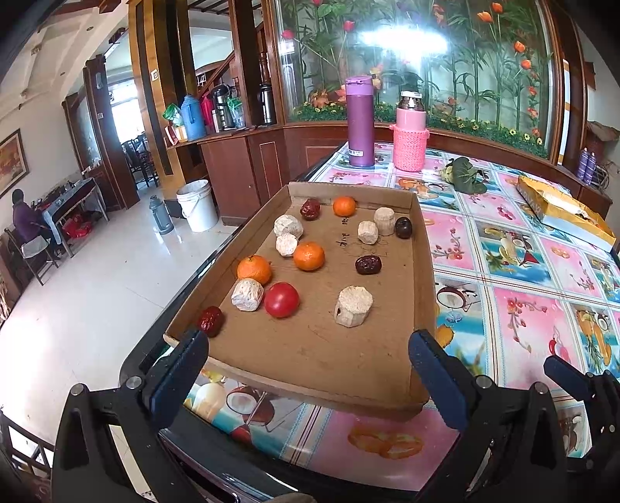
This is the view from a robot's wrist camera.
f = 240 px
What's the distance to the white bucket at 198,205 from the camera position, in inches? Roughly 67.7 inches from the viewpoint.
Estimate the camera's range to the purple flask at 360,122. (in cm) Depth: 46.1 centimetres.
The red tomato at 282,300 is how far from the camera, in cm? Close to 20.6 centimetres.
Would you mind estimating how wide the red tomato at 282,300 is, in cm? I'd say 3.2 centimetres.
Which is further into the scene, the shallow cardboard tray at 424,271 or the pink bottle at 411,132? That's the pink bottle.
